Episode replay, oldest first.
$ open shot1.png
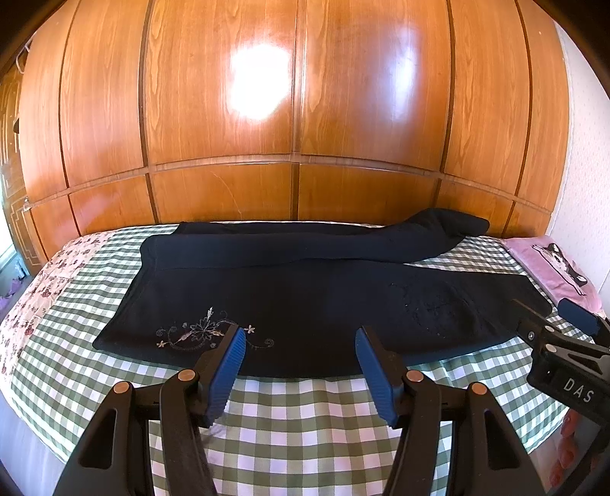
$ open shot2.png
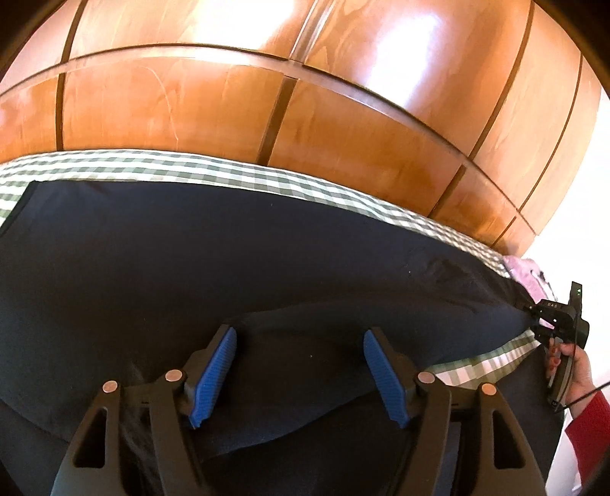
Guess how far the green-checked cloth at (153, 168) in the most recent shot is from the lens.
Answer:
approximately 0.221 m
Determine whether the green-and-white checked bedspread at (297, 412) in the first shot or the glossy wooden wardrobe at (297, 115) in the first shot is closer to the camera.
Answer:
the green-and-white checked bedspread
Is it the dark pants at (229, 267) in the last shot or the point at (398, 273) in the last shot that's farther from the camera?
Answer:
the point at (398, 273) in the last shot
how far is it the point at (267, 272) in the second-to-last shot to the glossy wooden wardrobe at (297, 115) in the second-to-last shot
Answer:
approximately 0.391 m
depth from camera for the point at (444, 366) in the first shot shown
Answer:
approximately 0.250 m
